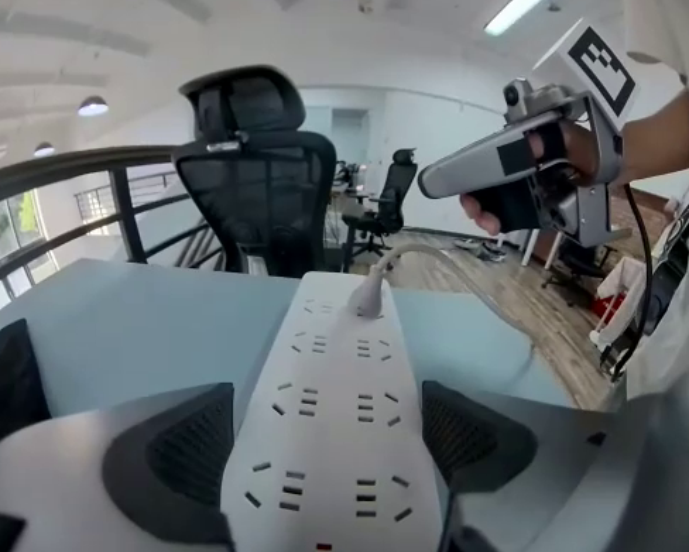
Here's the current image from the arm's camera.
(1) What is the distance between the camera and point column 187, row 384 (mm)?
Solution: Around 120 mm
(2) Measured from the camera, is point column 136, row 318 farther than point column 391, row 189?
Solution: No
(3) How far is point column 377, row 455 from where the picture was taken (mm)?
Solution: Around 69 mm
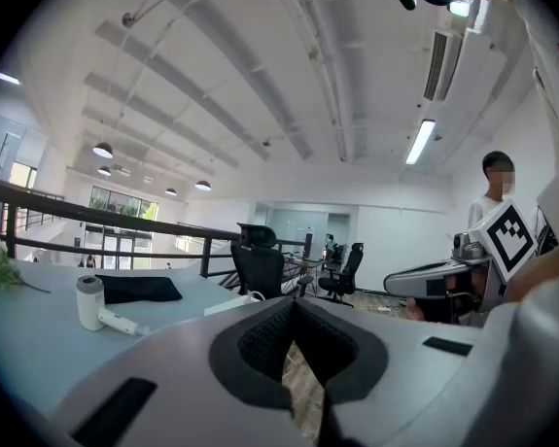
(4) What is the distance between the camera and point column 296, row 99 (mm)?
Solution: Around 2331 mm
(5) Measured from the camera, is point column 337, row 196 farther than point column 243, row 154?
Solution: No
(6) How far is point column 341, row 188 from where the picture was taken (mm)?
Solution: Around 3650 mm
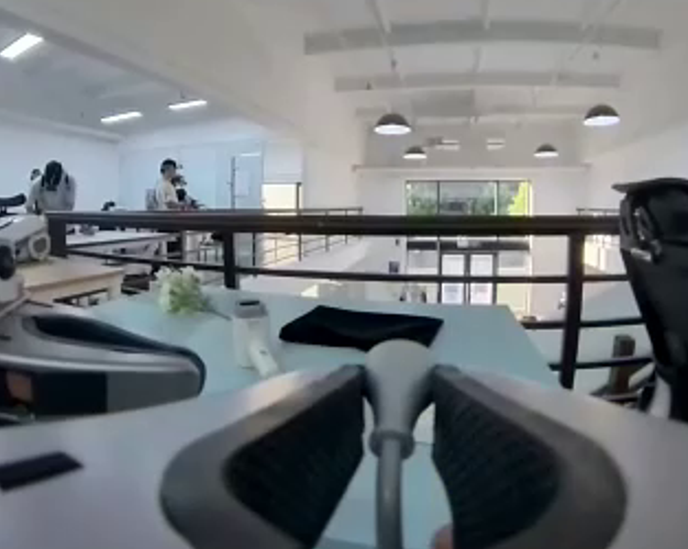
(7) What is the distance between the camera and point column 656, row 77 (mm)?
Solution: Around 3025 mm
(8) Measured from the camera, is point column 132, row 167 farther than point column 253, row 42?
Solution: Yes
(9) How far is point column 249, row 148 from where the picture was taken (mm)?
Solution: Around 5530 mm
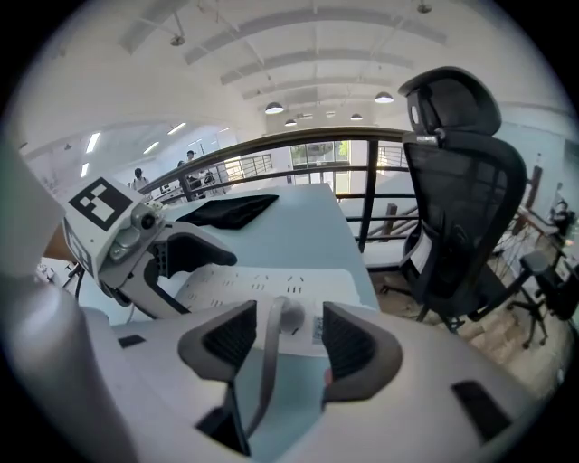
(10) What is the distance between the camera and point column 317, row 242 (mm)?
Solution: Around 251 mm
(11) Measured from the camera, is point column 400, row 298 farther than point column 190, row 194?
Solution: No
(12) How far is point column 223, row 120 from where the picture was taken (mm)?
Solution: Around 3268 mm
